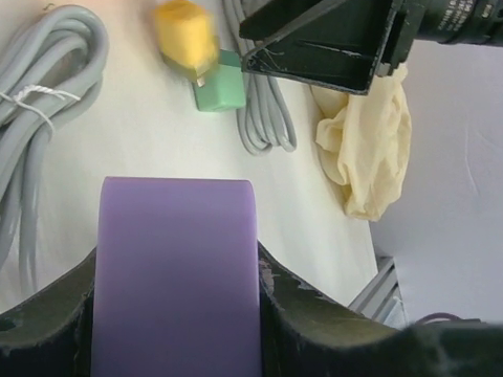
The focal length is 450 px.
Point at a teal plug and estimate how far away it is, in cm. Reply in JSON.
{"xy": [221, 92], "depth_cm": 35.1}
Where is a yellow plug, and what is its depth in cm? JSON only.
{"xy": [184, 22], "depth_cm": 30.4}
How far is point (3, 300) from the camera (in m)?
0.211
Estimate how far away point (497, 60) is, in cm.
61.6
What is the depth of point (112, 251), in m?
0.086
